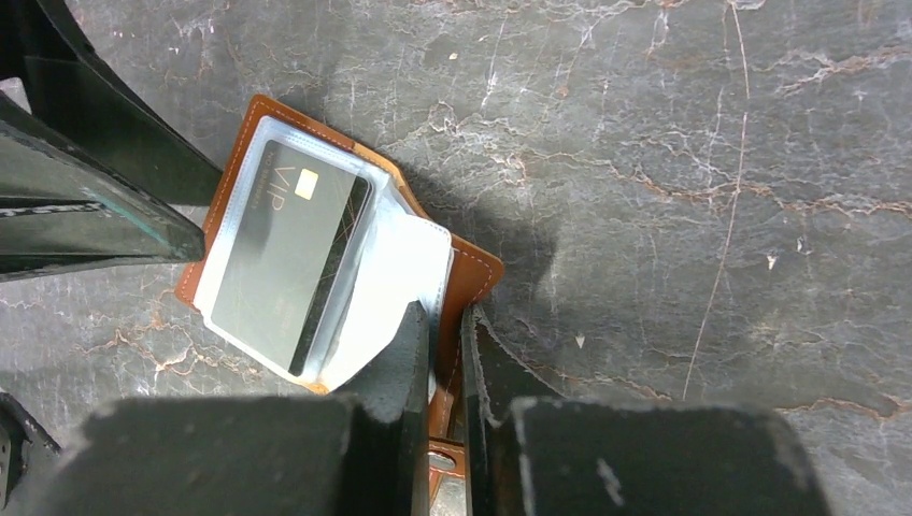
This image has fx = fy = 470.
If I drew a straight line from the leather seen at (476,271) to the dark grey credit card seen at (309,198), how long would it be? In mm, please. Answer in JSON.
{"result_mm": 83}
Determine the length of the dark grey credit card seen at (309,198). In mm, please. Answer in JSON.
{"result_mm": 84}
